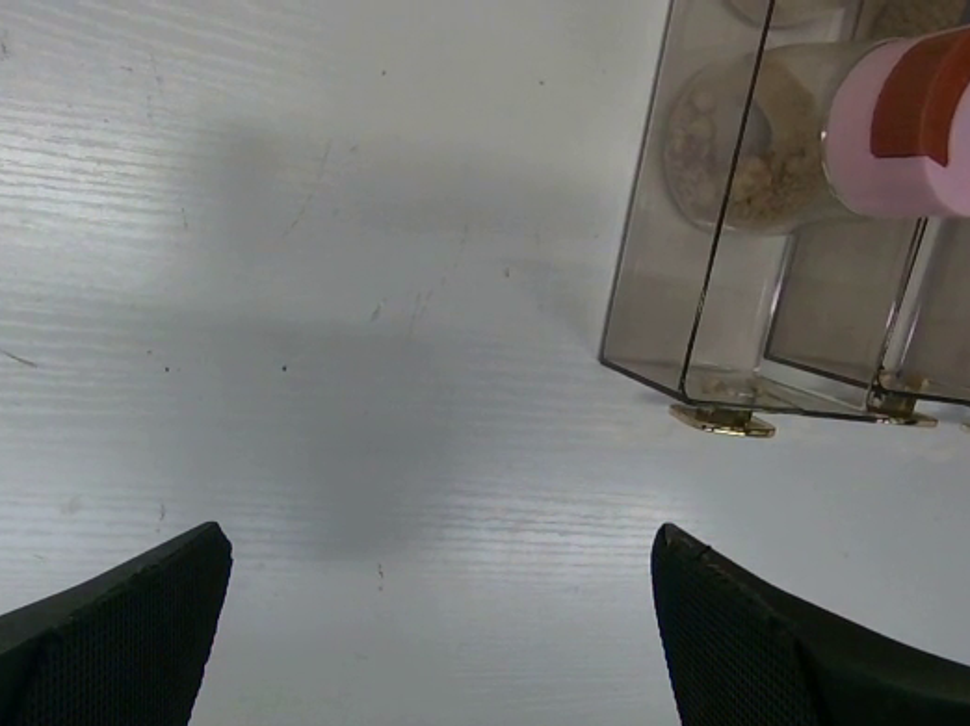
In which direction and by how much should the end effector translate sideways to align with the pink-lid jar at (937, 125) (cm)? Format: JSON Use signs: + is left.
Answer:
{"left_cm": -12.2}
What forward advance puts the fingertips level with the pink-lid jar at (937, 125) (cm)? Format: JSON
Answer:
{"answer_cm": 9.5}
